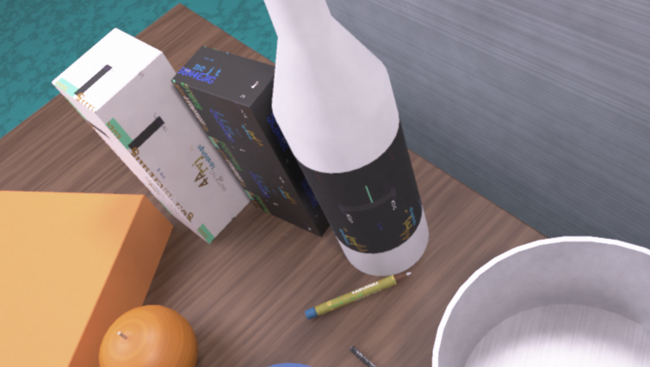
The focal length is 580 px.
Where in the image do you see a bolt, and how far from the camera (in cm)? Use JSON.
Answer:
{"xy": [372, 366], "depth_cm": 44.0}

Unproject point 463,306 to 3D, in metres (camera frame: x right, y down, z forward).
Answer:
(0.088, 0.079, 0.372)

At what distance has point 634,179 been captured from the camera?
56.8cm

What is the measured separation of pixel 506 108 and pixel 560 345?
30.9 centimetres

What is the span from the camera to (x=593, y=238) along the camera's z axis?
0.358m

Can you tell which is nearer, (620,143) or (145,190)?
(620,143)

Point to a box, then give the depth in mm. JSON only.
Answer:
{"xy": [249, 133], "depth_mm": 423}

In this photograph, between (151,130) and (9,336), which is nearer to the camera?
(151,130)

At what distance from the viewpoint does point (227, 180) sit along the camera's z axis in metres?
0.536

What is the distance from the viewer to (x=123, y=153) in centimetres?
47.2

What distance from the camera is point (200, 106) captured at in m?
0.434

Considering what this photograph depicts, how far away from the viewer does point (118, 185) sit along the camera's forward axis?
637mm

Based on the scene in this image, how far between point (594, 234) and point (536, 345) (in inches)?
12.83

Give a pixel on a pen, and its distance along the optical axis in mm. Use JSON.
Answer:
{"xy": [354, 296], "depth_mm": 475}

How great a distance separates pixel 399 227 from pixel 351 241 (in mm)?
40

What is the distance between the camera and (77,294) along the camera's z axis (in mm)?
488

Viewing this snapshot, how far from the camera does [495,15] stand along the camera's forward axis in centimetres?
55.2

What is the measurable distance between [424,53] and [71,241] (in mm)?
444

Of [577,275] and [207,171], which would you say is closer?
[577,275]

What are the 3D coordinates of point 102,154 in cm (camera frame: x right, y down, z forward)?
(-26.2, -3.4, 67.5)
